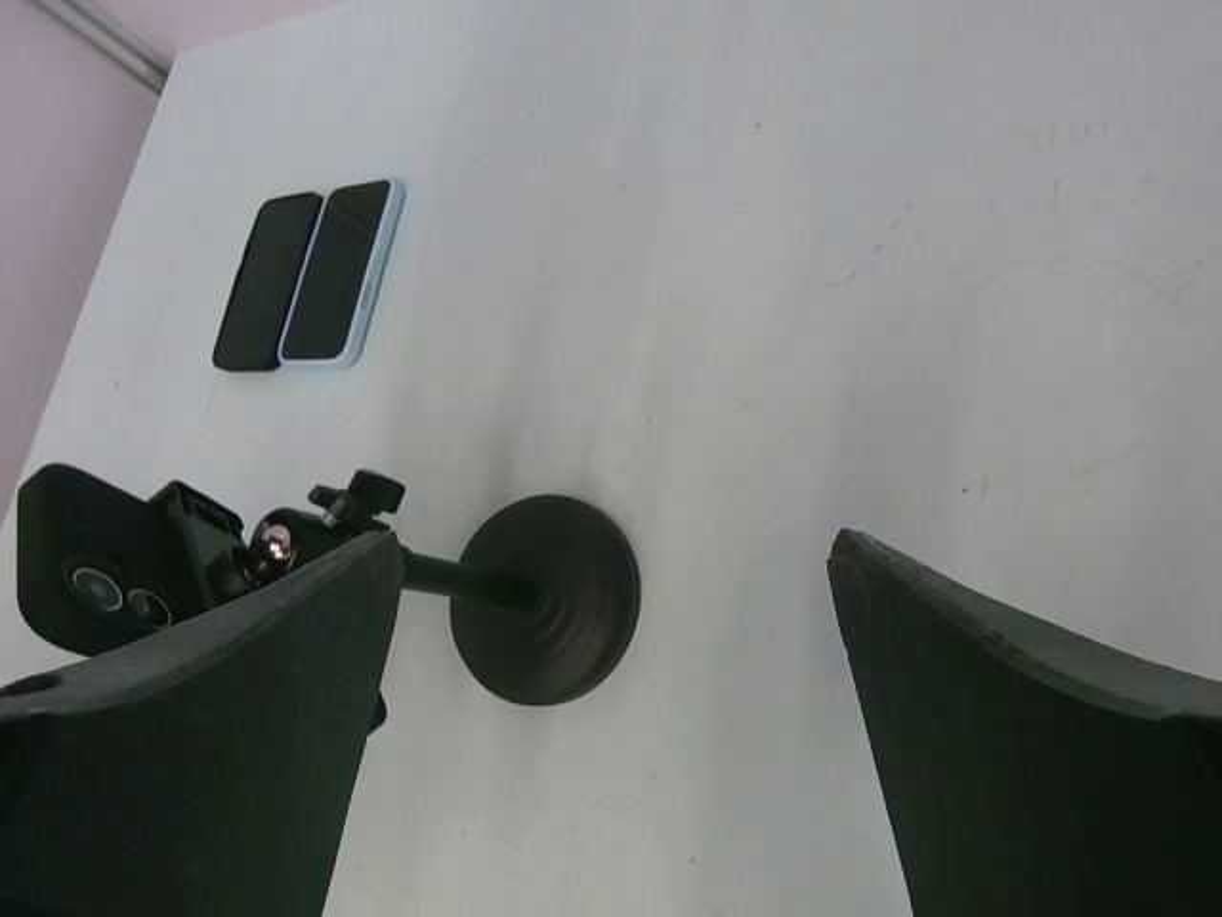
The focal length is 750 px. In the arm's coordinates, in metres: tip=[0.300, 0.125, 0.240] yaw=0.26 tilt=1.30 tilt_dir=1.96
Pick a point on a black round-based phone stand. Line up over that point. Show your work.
Black round-based phone stand: pixel (548, 654)
Where the gripper would land: (839, 666)
Gap right in the picture: about -0.143 m
Gap up in the picture: about 0.013 m
Picture right, in the arm's axes = (cos(yaw), sin(yaw)) = (cos(0.26), sin(0.26)) = (0.966, 0.257)
Picture up, in the arm's axes = (-sin(yaw), cos(yaw)) = (-0.257, 0.966)
Move = gap right * picture right + gap up * picture up = -0.143 * (0.966, 0.257) + 0.013 * (-0.257, 0.966) = (-0.141, -0.024) m
New position = tip + move = (0.300, 0.125) + (-0.141, -0.024) = (0.159, 0.101) m
Length of the move = sqrt((-0.141)^2 + (-0.024)^2) = 0.143 m
Already lined up (within 0.02 m)? 0.143 >= 0.02, so no
